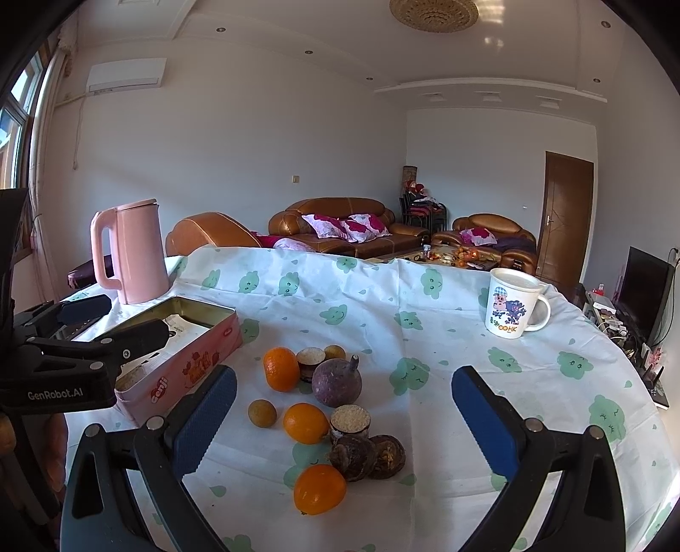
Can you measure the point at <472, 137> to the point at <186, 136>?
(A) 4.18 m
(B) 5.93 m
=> A
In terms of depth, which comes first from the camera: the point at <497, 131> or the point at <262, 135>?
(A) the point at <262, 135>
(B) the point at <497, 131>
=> A
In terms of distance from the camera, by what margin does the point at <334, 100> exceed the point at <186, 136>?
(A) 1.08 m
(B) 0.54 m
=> A
